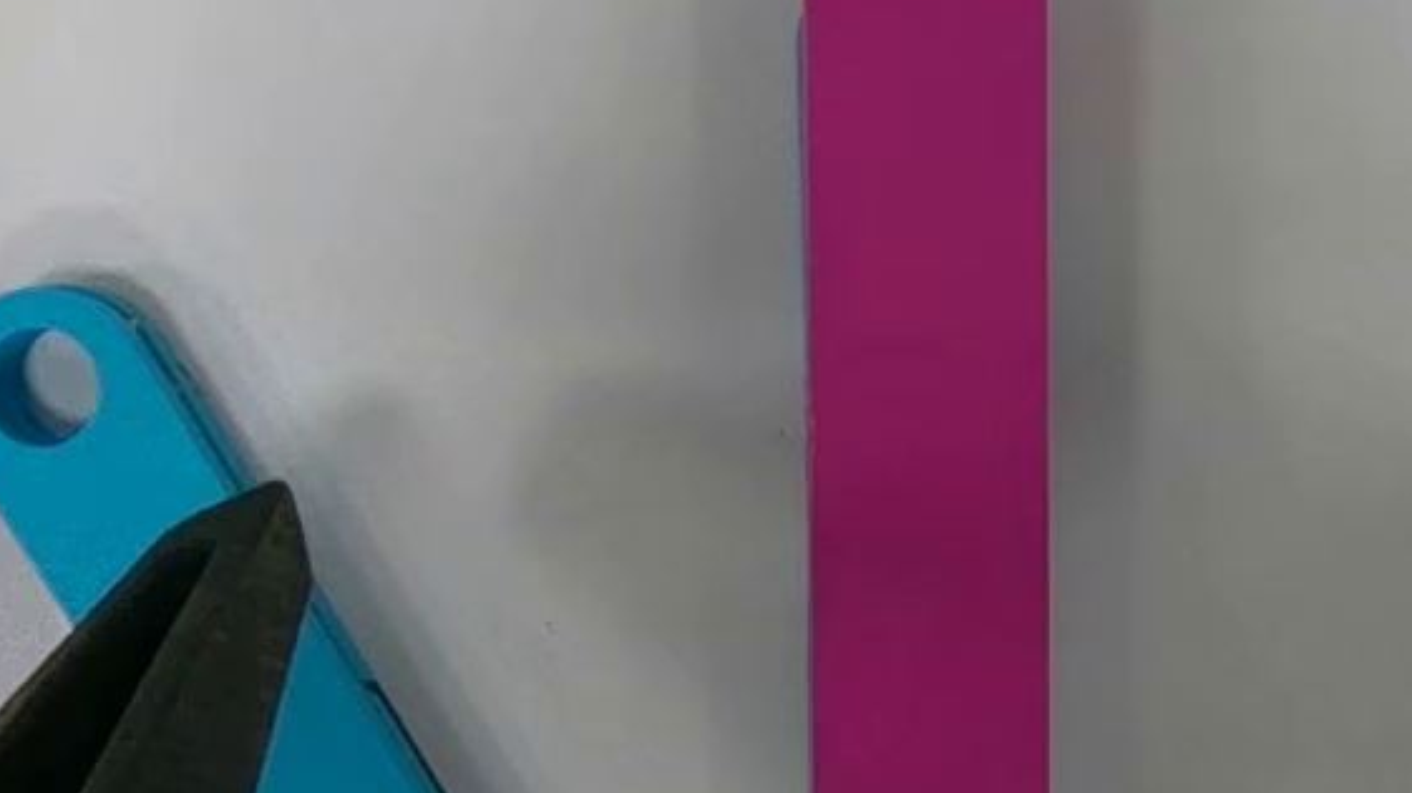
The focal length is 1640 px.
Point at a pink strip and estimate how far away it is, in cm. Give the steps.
Pixel: (919, 23)
Opposite edges: (812, 570), (1048, 567)
Apparent size = sqrt((1048 - 812)^2 + (570 - 567)^2) = 236 px
Physical size: about 1.9 cm
Depth = focal length * physical size / apparent size = 1640 * 1.9 / 236 = 13.2 cm
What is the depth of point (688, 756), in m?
0.148
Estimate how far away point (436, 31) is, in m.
0.145
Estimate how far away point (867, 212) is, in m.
0.133
